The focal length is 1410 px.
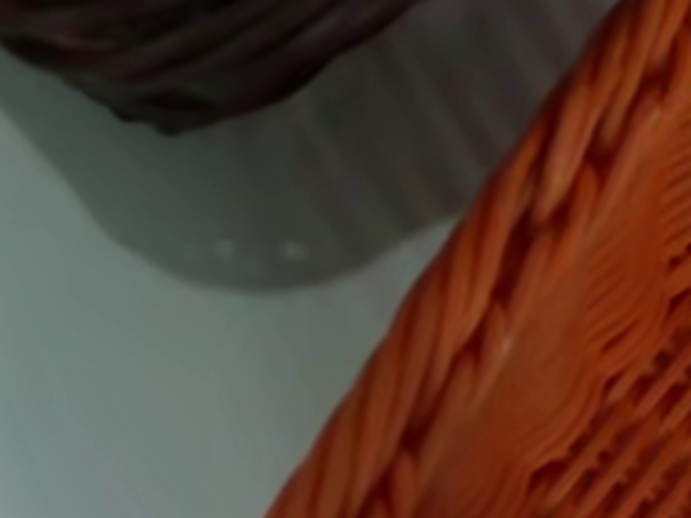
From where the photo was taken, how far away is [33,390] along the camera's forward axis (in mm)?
222

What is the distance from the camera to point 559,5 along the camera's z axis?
0.26 meters

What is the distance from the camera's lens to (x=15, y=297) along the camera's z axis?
0.739 feet

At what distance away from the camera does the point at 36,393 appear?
0.22 meters

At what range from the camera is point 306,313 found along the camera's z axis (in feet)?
0.77

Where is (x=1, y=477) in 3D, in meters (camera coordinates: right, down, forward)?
(-0.054, 0.034, 0.218)

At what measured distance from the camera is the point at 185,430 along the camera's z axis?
0.23 metres

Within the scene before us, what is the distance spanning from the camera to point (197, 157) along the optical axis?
23.8 cm

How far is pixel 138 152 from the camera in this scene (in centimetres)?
23.6

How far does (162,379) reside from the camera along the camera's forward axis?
0.23 m
